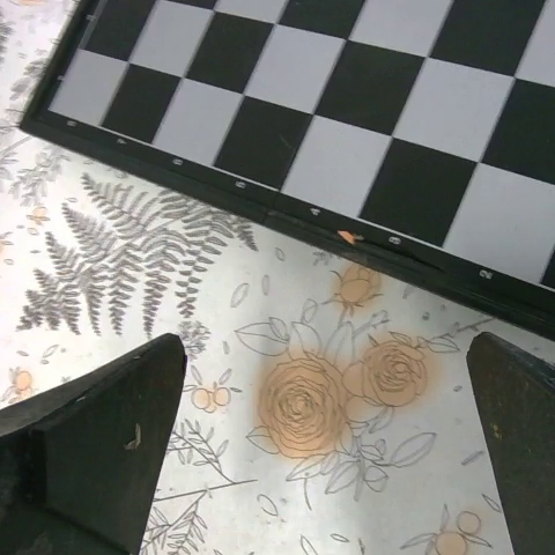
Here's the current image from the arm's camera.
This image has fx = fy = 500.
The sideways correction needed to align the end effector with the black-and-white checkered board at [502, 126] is 6.6 centimeters right.
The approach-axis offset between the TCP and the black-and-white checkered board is 8.3 centimeters.
